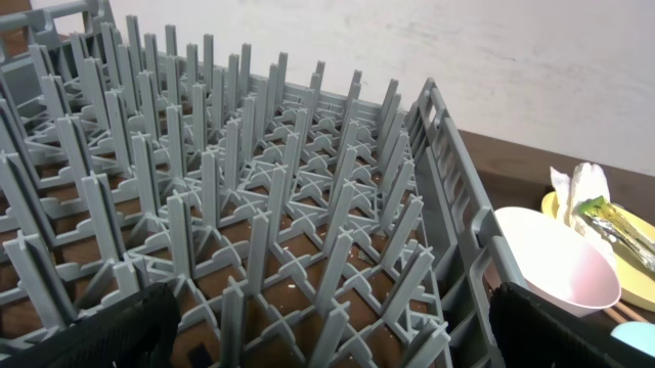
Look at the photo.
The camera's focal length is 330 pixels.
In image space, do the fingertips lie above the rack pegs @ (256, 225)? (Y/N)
N.
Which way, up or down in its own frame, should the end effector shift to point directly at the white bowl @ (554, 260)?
Shift down.
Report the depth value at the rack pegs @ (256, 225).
Depth: 20.2 cm.
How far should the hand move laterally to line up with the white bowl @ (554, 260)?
My estimate is 23.1 cm right.
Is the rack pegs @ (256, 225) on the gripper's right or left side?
Going by the photo, left.
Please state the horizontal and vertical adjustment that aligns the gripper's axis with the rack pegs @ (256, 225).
Move 4.4 cm left and 3.9 cm down.
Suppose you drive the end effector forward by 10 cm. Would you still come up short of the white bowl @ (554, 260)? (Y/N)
Y
